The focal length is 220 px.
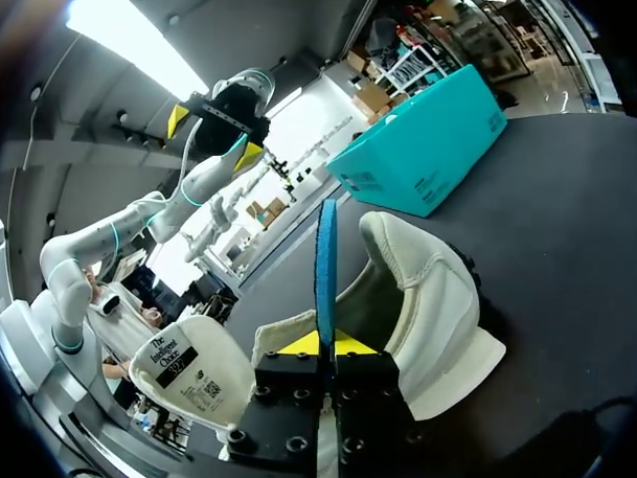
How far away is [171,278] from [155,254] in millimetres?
747

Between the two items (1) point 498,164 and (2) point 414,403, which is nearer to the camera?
(2) point 414,403

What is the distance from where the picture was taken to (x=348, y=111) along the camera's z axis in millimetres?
4244

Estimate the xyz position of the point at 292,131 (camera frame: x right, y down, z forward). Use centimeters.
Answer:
(-57.5, -231.0, 429.4)

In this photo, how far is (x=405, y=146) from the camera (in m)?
0.26

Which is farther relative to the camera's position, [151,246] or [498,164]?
[151,246]

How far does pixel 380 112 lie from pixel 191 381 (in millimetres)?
2778

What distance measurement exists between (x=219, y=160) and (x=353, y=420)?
0.56 metres

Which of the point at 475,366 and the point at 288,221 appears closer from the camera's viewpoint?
the point at 475,366

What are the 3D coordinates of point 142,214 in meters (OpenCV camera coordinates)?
(-0.558, -0.084, 0.530)

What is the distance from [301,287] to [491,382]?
0.41 metres

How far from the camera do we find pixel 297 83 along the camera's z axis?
401.7 centimetres

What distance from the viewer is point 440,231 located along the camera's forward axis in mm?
246

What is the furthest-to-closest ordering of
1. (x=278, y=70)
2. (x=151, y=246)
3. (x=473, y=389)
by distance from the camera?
(x=151, y=246)
(x=278, y=70)
(x=473, y=389)

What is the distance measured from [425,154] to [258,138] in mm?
232

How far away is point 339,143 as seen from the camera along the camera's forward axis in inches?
169.94

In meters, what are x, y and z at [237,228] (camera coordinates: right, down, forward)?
(-1.722, -0.235, 4.484)

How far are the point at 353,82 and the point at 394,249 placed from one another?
5.42 m

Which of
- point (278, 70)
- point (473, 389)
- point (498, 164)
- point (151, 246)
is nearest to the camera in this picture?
point (473, 389)

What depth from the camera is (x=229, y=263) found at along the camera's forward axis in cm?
458.0

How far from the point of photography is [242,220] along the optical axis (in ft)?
14.56

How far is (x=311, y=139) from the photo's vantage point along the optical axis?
4.35 m

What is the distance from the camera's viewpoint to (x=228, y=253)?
4.59 m
